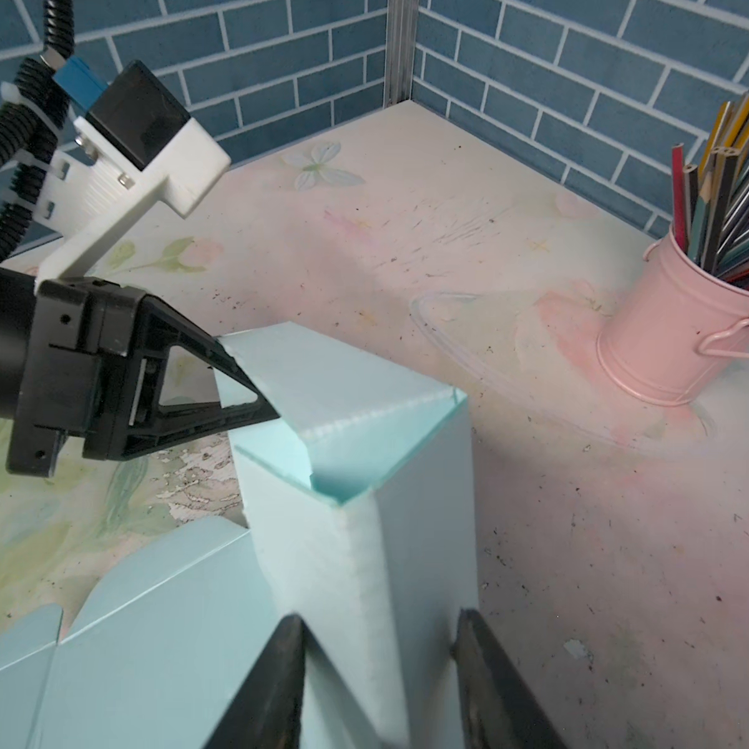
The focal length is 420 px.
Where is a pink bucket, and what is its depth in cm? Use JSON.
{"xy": [686, 323], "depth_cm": 30.2}
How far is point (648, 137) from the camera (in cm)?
47.8
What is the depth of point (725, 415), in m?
0.361
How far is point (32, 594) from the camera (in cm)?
26.6
